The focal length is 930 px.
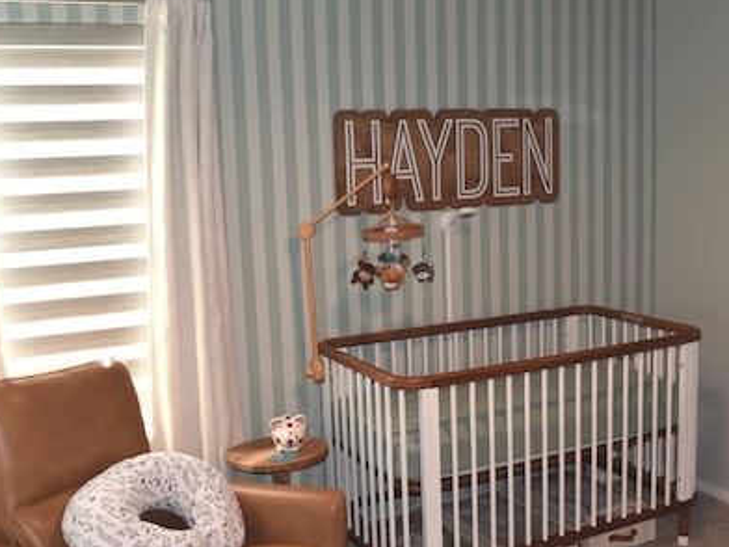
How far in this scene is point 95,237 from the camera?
3337mm

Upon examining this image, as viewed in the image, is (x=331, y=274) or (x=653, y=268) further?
(x=653, y=268)

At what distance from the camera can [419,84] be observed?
12.6 ft

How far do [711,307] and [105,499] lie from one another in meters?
2.81

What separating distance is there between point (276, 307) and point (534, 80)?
4.99ft

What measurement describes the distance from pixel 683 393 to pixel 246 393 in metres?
1.71

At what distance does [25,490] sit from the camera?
106 inches

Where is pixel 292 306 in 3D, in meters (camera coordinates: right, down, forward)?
(-0.28, 0.13, 3.68)

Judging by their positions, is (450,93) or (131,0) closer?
(131,0)

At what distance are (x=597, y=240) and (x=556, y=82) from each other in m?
0.76

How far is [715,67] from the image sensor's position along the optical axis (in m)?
4.03

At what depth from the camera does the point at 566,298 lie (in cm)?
427

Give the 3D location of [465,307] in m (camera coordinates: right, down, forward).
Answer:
(0.44, 0.15, 4.04)

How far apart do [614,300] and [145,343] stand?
220cm

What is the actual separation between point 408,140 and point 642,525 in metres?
1.81

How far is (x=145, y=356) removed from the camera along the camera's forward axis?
11.3 feet

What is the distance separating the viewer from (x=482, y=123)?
3942 millimetres

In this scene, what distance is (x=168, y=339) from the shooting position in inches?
132

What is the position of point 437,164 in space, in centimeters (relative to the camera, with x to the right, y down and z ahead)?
(30, -45, 386)

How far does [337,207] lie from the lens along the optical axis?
367 centimetres
